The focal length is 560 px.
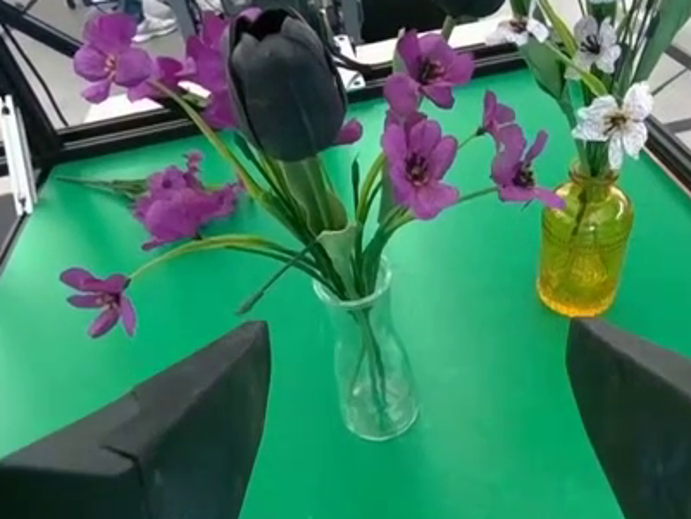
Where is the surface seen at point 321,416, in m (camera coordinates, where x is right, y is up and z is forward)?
(-0.018, -0.120, 0.431)

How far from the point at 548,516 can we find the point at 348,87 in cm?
61.2

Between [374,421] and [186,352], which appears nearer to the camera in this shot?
[374,421]

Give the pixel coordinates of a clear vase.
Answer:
(373, 362)

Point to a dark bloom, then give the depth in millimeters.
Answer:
(283,88), 152 millimeters

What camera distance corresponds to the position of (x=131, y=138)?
794 millimetres

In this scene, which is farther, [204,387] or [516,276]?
[516,276]

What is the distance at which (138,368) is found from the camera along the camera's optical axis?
1.633 feet

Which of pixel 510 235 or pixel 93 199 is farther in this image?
pixel 93 199

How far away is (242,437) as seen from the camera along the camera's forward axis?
9.0cm

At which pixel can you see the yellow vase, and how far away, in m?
(583, 257), 0.419 m

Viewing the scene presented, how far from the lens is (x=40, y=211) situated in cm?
71.8

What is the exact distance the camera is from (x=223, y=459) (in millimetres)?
81

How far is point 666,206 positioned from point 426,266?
245 mm

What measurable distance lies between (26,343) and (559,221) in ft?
1.634

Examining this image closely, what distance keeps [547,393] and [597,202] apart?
145 mm

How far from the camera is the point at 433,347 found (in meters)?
0.459

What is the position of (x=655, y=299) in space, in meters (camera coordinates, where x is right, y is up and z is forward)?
(0.259, -0.033, 0.458)

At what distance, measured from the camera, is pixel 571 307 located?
45.5cm

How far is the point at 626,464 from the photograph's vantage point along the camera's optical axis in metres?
0.086
